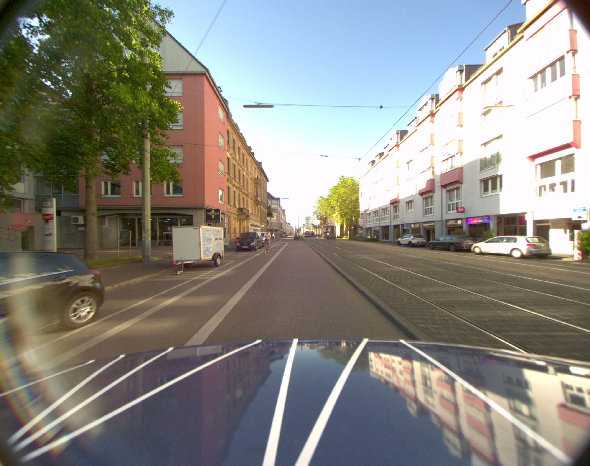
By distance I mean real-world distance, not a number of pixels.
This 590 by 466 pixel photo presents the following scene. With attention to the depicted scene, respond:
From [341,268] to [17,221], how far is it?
78.6 feet

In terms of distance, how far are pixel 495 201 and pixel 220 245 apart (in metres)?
21.7

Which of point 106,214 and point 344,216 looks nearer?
point 106,214

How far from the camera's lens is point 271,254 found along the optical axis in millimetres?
16407

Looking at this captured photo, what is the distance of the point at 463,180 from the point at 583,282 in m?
14.1

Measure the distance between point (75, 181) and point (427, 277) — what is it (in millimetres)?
19031

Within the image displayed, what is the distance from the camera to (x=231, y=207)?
26.2m

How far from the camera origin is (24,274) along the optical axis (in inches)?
124

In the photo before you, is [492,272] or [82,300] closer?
[82,300]

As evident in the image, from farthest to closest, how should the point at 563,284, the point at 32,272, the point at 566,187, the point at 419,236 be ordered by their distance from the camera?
the point at 419,236 > the point at 566,187 > the point at 563,284 > the point at 32,272

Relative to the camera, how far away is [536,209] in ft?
46.8

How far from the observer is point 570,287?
25.9 ft

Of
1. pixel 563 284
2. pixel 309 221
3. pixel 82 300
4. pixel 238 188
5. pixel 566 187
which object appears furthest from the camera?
pixel 309 221

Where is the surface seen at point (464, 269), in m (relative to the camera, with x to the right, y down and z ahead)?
(9.76, 1.98, 11.99)

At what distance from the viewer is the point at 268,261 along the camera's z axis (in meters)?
12.7

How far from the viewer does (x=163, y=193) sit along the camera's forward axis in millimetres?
18171

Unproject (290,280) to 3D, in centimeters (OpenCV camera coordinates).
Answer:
(-23, 193, 881)

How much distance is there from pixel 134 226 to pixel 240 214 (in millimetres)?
12085

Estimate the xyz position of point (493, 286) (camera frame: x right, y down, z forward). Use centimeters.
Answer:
(715, 183, 749)

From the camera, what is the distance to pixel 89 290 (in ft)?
12.5

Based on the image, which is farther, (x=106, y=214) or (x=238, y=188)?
(x=238, y=188)

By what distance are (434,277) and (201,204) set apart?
1756 cm

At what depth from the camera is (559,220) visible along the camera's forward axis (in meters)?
12.9
